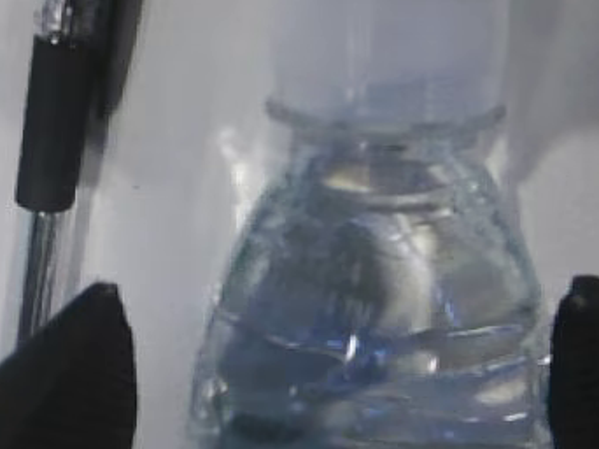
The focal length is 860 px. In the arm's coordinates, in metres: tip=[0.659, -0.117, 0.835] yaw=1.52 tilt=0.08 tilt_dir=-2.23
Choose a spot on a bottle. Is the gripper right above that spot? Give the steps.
Bottle: pixel (366, 434)
Spot straight below the gripper: (344, 207)
Gap right in the picture ≈ 0.005 m
Gap up in the picture ≈ -0.032 m
Picture right, in the arm's axes = (cos(yaw), sin(yaw)) = (cos(1.52), sin(1.52)) = (0.051, 0.999)
Picture up, in the arm's axes = (-sin(yaw), cos(yaw)) = (-0.999, 0.051)
Move = gap right × picture right + gap up × picture up = 0.005 × (0.051, 0.999) + (-0.032) × (-0.999, 0.051) = (0.032, 0.003) m
New position = tip + move = (0.659, -0.117) + (0.032, 0.003) = (0.691, -0.114) m
Length of the move = √(0.032² + 0.003²) = 0.032 m
Lined up (within 0.02 m)? 0.032 ≥ 0.02, so no
